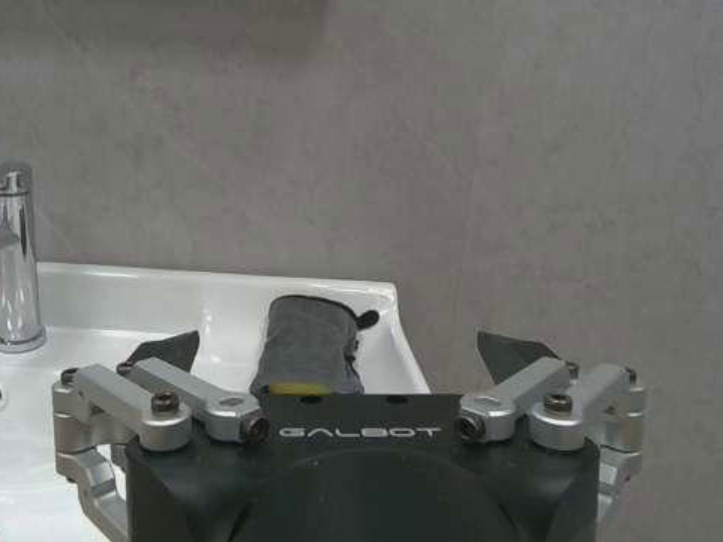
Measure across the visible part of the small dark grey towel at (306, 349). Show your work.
Real size ≈ 8.8 cm
Opposite edges: (266, 341), (353, 359)
Size in pixels = √((353 − 266)² + (359 − 341)²) = 89 px
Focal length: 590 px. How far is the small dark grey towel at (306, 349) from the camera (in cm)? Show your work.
Depth = focal length × real size / size in pixels = 590 × 8.8 / 89 = 58.3 cm
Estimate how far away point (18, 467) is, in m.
0.557
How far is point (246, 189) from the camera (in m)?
0.666
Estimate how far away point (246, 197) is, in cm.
66.8
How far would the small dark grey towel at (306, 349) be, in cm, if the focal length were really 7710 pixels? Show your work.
Depth = focal length × real size / size in pixels = 7710 × 8.8 / 89 = 762.3 cm
